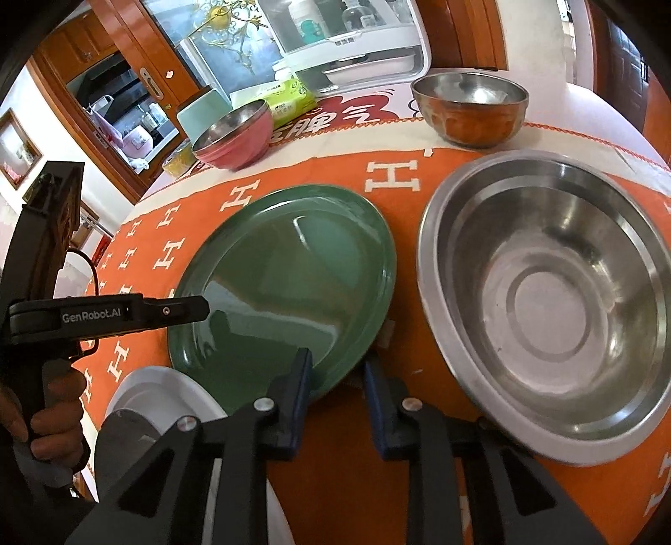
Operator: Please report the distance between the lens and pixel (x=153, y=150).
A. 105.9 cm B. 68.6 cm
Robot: A
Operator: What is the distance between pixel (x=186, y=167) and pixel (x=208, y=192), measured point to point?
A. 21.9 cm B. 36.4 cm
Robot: A
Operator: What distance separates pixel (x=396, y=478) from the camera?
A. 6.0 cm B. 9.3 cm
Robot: B
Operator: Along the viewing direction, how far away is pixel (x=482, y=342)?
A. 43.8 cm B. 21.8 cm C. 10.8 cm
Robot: C
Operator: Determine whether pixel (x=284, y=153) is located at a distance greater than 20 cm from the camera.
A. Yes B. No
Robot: A
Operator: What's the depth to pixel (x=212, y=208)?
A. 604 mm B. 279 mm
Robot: B
